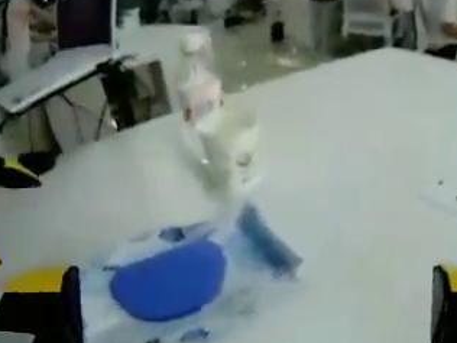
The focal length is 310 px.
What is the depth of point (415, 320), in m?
0.174
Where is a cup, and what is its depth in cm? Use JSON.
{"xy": [229, 130], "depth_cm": 32.9}
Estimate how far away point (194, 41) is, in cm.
35.3
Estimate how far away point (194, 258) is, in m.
0.253
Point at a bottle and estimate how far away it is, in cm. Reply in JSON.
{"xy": [197, 80], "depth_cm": 36.5}
